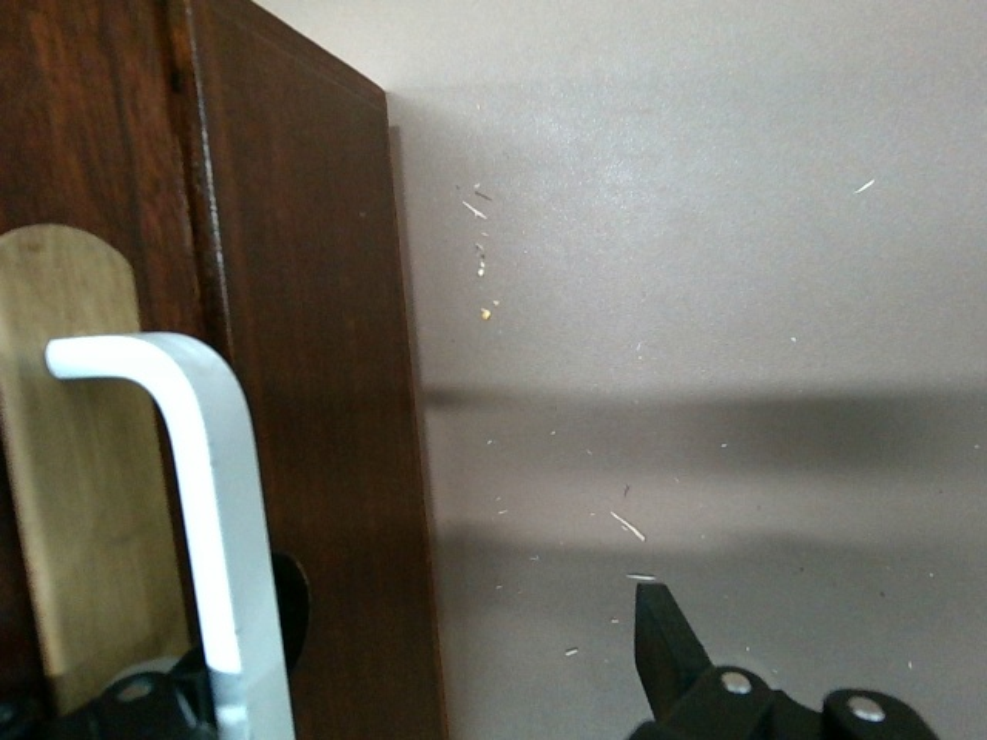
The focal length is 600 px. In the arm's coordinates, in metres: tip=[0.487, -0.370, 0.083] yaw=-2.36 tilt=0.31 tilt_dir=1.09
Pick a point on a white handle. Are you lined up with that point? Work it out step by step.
White handle: pixel (193, 386)
Going straight down, the gripper lands at: (537, 485)
Offset right in the picture ≈ -0.025 m
Offset up in the picture ≈ 0.071 m
Picture right, in the arm's axes = (cos(yaw), sin(yaw)) = (cos(-2.36), sin(-2.36)) = (-0.710, -0.704)
Picture up, in the arm's axes = (-sin(yaw), cos(yaw)) = (0.704, -0.710)
Move = offset right × picture right + offset up × picture up = -0.025 × (-0.710, -0.704) + 0.071 × (0.704, -0.710) = (0.068, -0.033) m
Goal = tip + move = (0.487, -0.370) + (0.068, -0.033) = (0.555, -0.403) m
Distance to move = √(0.068² + (-0.033)²) = 0.076 m
Lined up (within 0.02 m)? 0.076 ≥ 0.02, so no
